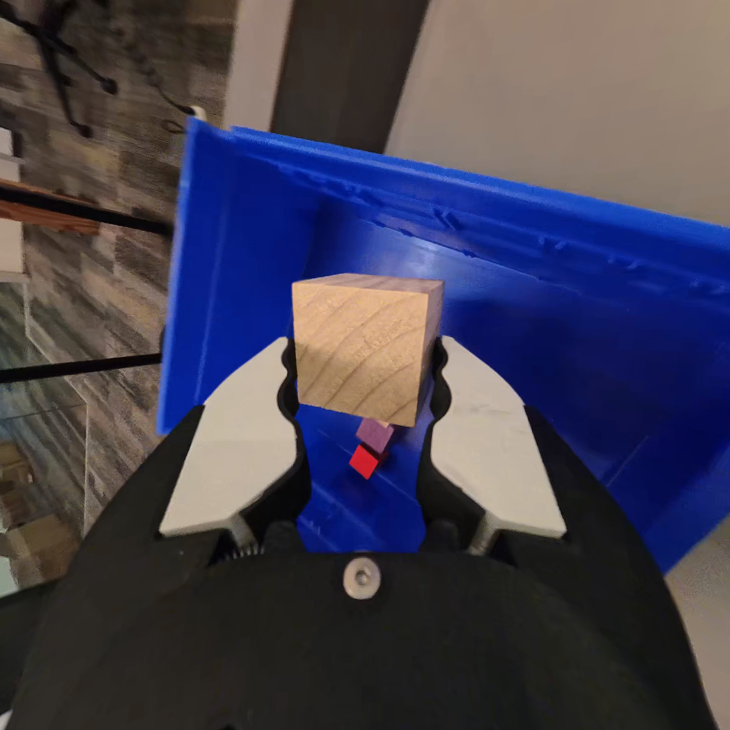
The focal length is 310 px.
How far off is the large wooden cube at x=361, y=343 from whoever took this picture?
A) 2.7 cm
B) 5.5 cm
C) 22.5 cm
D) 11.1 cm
D
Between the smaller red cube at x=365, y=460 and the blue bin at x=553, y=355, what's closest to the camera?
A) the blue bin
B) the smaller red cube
A
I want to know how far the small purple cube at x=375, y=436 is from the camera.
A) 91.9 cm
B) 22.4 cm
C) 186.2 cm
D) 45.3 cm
B
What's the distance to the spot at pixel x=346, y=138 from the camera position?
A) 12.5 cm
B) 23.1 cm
B
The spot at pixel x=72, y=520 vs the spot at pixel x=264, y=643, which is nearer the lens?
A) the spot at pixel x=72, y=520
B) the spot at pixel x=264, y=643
B
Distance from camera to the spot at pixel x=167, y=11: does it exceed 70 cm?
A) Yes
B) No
A
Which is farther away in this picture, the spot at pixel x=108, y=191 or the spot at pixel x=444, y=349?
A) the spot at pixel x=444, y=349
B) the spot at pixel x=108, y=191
B
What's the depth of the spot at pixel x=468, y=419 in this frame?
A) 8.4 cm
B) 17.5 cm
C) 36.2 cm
A
